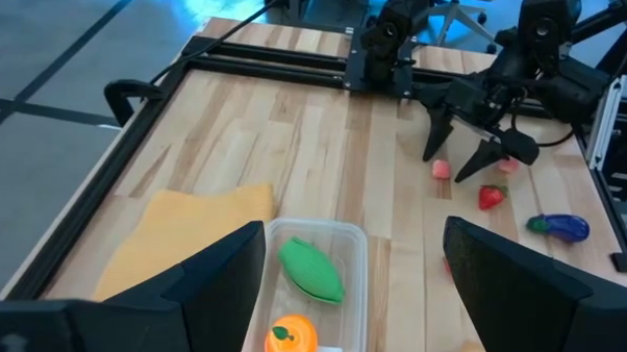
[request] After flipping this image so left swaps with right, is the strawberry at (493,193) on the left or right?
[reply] left
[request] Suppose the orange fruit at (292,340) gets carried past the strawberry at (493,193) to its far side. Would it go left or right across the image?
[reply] right
